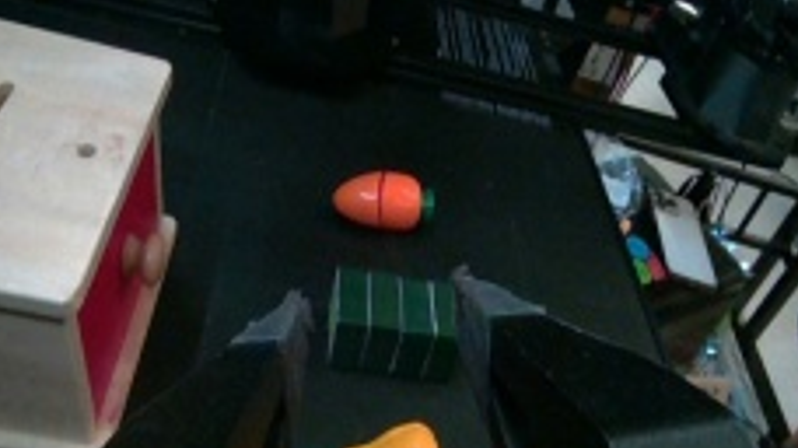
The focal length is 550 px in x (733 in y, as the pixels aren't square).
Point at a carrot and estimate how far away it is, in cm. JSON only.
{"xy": [383, 201], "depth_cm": 41.7}
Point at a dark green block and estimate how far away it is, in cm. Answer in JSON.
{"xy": [390, 320], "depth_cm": 33.9}
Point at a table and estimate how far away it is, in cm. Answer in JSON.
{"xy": [239, 124], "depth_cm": 47.2}
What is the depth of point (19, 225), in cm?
23.6
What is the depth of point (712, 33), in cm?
63.4
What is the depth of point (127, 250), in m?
0.29
